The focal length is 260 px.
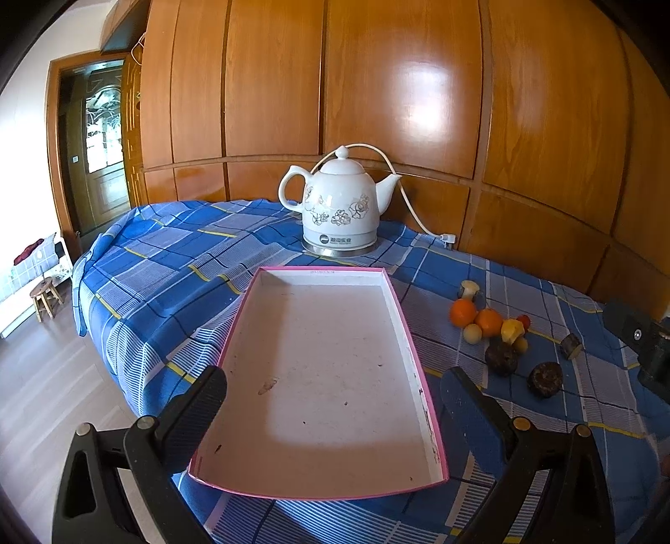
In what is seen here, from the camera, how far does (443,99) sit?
392 millimetres

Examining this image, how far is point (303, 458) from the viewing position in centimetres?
17.4

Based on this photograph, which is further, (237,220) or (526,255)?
(237,220)

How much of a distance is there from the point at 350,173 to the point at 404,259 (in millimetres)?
187

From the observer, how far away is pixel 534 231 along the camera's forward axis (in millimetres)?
434

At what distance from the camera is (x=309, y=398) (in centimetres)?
22.3

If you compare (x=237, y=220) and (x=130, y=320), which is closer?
(x=130, y=320)

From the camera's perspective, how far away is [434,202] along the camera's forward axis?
0.528 meters

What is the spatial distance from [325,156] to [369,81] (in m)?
0.227

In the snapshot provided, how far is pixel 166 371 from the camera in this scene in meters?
0.235

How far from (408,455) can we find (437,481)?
0.138ft

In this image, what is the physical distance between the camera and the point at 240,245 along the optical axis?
0.479m

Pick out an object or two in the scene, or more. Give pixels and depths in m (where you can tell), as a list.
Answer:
- stool [43,295]
- white ceramic kettle [339,209]: 0.421 m
- shallow pink-edged tray [411,335]

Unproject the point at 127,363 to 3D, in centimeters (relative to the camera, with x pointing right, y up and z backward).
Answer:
(-26.5, -9.2, -24.3)

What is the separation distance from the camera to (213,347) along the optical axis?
25.0 centimetres

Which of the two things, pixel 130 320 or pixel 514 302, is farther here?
pixel 514 302

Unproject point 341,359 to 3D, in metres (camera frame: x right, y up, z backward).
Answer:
(0.010, -0.071, -0.265)

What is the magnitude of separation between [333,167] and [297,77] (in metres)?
0.364
